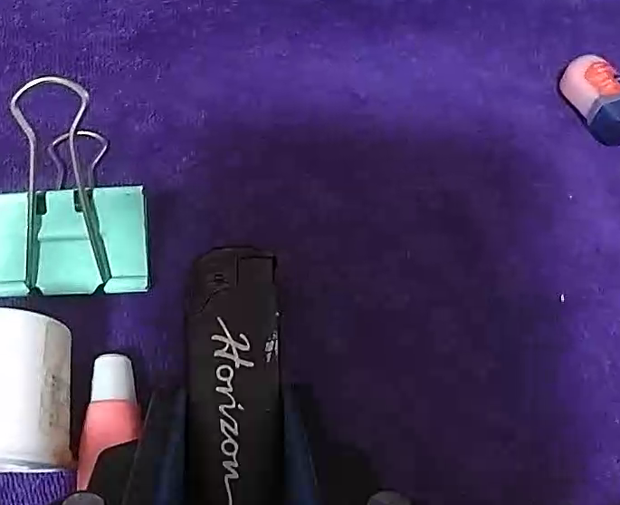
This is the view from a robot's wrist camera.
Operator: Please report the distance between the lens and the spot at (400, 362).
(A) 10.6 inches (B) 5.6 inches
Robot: B
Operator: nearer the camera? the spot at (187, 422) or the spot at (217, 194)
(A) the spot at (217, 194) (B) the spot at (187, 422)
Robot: B
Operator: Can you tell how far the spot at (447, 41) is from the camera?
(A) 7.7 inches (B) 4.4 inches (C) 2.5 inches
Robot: A
